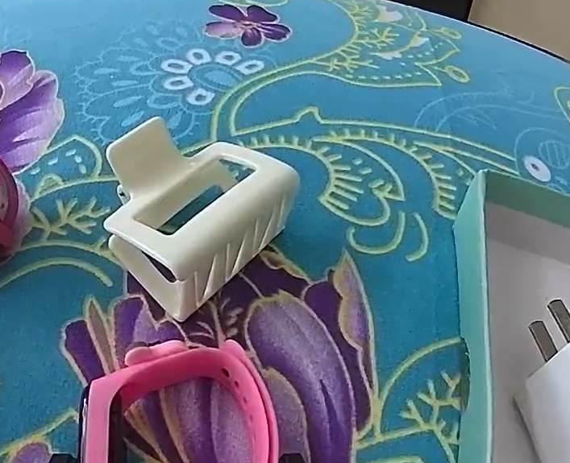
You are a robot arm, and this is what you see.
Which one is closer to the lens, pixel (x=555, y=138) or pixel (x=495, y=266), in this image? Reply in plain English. In the comparison between pixel (x=555, y=138) and pixel (x=495, y=266), the closer to the camera is pixel (x=495, y=266).
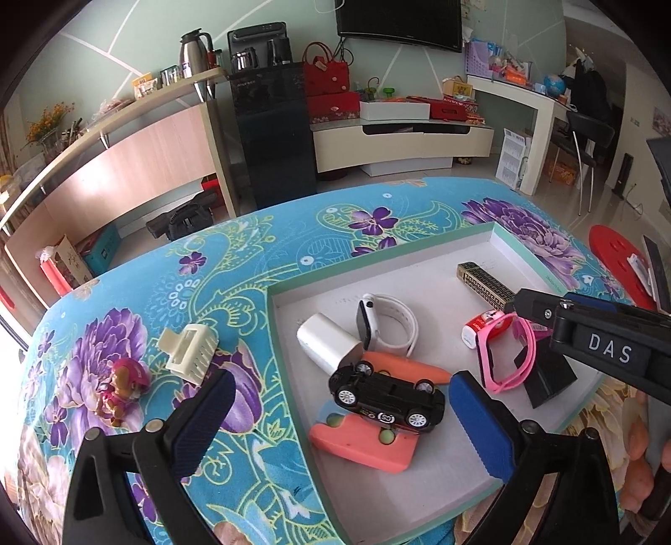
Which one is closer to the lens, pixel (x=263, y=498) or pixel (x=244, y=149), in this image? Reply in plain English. In the comparison between pixel (x=263, y=498) and pixel (x=244, y=149), the closer to the camera is pixel (x=263, y=498).
